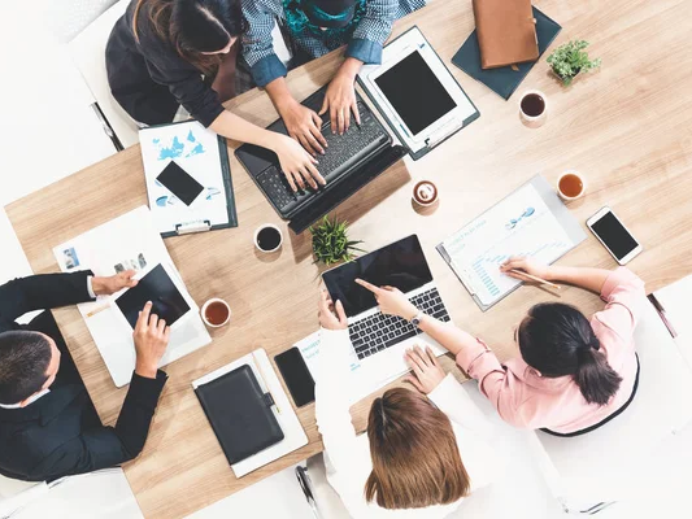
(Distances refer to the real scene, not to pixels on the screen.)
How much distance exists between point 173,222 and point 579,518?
171cm

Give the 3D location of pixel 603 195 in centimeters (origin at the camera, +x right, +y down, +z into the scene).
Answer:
(76, -19, 166)

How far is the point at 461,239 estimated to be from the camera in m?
1.65

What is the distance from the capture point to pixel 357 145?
1.62 meters

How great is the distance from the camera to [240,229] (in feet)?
5.42

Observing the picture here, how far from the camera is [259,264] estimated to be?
1645mm

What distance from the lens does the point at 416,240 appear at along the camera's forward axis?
1.64 metres

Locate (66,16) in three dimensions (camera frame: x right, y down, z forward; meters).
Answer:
(-0.93, -0.81, 1.90)

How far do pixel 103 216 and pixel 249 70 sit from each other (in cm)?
65

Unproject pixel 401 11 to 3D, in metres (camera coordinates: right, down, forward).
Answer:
(0.19, -0.84, 1.91)

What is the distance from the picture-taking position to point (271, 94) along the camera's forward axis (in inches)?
66.8

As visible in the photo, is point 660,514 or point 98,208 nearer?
point 98,208

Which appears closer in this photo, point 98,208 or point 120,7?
point 98,208

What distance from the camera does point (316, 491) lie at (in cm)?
171

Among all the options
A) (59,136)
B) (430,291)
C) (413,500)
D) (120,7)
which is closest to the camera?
(413,500)

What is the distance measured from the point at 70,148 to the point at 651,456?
2.53 meters

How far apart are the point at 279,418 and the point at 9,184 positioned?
5.93 ft

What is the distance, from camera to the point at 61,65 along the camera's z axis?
2.58 metres

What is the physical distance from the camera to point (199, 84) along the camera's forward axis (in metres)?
1.65

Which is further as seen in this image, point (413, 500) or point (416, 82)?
point (416, 82)

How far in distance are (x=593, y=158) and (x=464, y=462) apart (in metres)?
0.96

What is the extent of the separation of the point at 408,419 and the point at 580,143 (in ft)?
3.20

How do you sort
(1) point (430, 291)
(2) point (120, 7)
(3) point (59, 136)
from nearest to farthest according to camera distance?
(1) point (430, 291) < (2) point (120, 7) < (3) point (59, 136)
